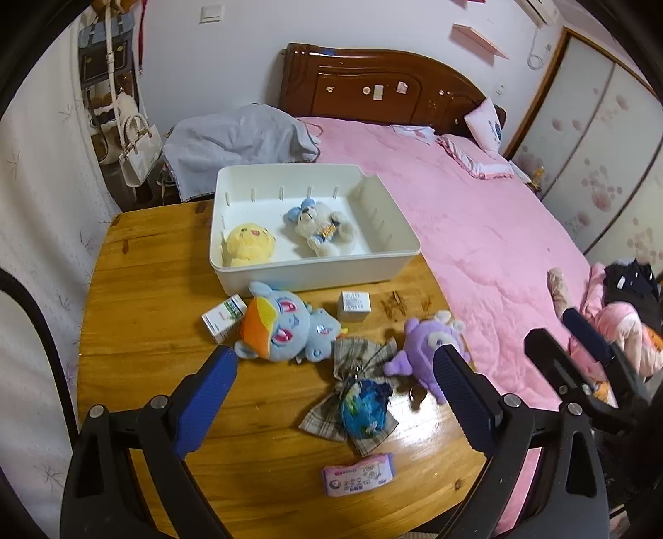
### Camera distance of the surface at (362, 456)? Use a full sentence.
The surface at (362, 456) sits 261 millimeters from the camera.

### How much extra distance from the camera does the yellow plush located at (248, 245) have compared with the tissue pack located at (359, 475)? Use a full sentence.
Subtracting the depth of the tissue pack located at (359, 475) from that of the yellow plush located at (248, 245) gives 126 millimeters.

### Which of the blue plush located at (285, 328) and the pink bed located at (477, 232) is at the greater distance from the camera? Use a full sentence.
Of the blue plush located at (285, 328) and the pink bed located at (477, 232), the one with the larger depth is the pink bed.

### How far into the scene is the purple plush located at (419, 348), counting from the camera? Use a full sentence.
Relative to the camera, the purple plush located at (419, 348) sits at a depth of 320 millimeters.

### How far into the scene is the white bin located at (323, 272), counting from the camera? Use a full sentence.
From the viewpoint of this photo, the white bin located at (323, 272) is 357 millimeters away.

